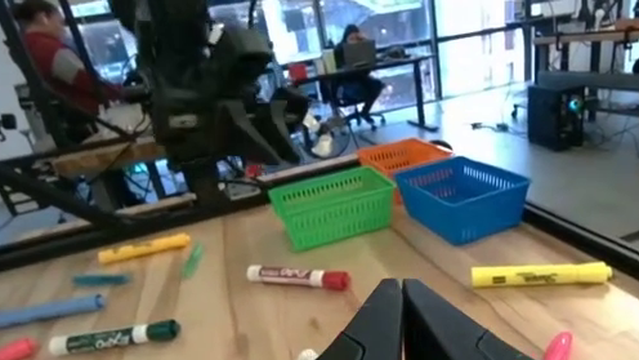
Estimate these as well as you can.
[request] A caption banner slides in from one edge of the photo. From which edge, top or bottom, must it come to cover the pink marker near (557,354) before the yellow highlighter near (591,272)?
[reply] Bottom
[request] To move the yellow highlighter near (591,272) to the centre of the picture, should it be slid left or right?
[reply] Left
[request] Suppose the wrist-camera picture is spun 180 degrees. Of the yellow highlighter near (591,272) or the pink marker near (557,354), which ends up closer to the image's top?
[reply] The pink marker
